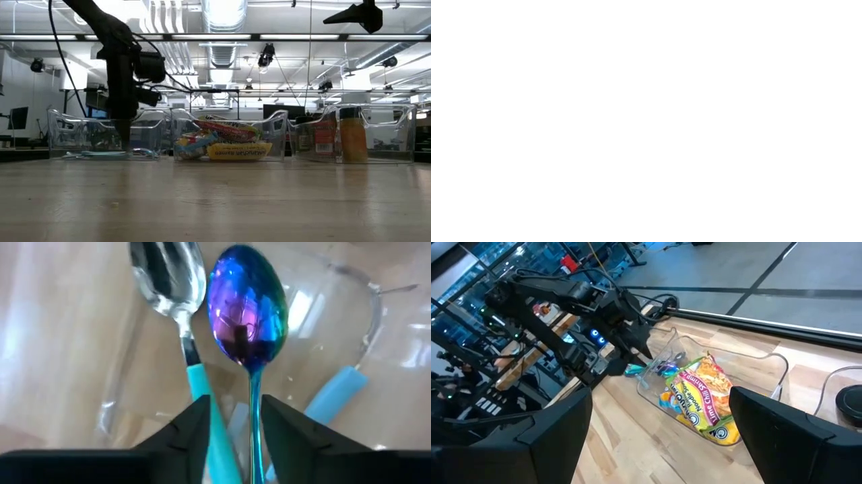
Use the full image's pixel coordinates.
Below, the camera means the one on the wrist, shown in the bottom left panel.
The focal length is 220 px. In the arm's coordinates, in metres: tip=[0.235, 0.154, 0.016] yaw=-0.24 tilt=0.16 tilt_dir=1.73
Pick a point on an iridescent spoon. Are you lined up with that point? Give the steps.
Iridescent spoon: pixel (245, 316)
Going straight down, the gripper lands at: (236, 384)
Gap right in the picture ≈ 0.003 m
Gap up in the picture ≈ 0.042 m
Picture right, in the arm's axes = (cos(yaw), sin(yaw)) = (cos(-0.24), sin(-0.24)) = (0.971, -0.238)
Picture up, in the arm's axes = (-sin(yaw), cos(yaw)) = (0.238, 0.971)
Move = gap right × picture right + gap up × picture up = 0.003 × (0.971, -0.238) + 0.042 × (0.238, 0.971) = (0.013, 0.040) m
New position = tip + move = (0.235, 0.154) + (0.013, 0.040) = (0.248, 0.194) m
Distance to move = √(0.013² + 0.040²) = 0.042 m
Lined up (within 0.02 m)? 0.042 ≥ 0.02, so no
